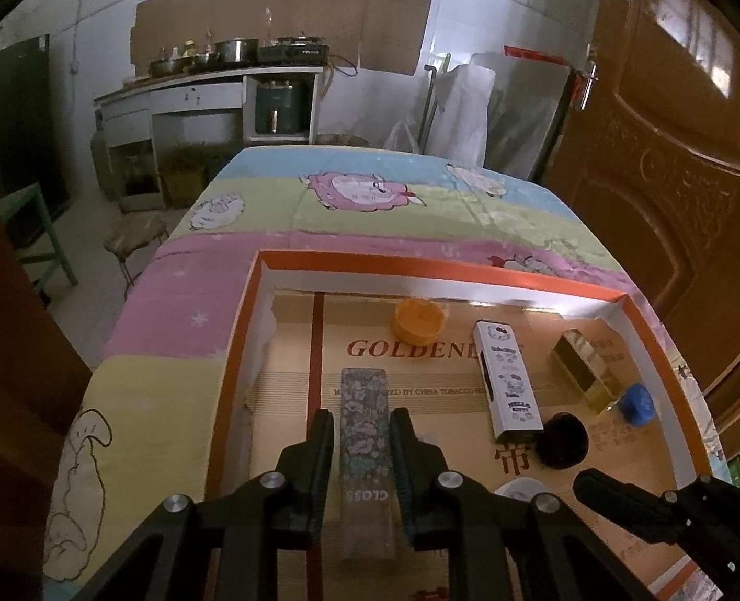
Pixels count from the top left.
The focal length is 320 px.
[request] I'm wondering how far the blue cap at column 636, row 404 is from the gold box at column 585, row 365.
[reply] 5.3 centimetres
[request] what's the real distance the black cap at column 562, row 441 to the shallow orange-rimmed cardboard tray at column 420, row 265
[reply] 13.1 centimetres
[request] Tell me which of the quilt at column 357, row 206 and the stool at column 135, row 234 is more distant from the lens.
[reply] the stool
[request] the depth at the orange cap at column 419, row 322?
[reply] 18.4 centimetres
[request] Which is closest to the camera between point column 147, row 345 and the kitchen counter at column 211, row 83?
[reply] point column 147, row 345
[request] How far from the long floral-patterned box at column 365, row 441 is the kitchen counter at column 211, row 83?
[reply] 160.3 centimetres
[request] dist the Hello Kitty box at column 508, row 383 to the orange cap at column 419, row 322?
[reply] 6.2 centimetres
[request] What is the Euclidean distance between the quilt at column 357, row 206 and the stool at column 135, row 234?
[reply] 97.3 centimetres
